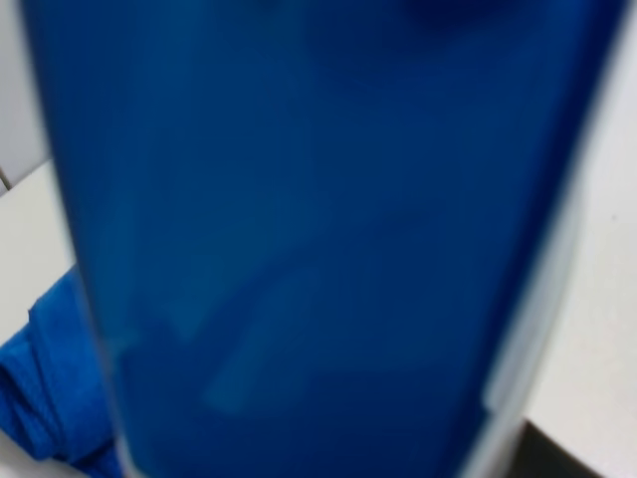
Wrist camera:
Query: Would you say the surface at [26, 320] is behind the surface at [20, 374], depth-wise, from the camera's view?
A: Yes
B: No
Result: A: Yes
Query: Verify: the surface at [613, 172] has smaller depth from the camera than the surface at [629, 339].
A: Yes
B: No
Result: B: No
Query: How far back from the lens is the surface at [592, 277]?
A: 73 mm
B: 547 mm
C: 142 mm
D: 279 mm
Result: D: 279 mm
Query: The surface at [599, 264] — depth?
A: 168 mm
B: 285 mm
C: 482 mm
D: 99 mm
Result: B: 285 mm
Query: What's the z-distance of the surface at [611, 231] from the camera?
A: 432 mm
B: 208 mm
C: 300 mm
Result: C: 300 mm
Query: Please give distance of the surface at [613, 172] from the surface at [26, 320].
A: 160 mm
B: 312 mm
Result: B: 312 mm
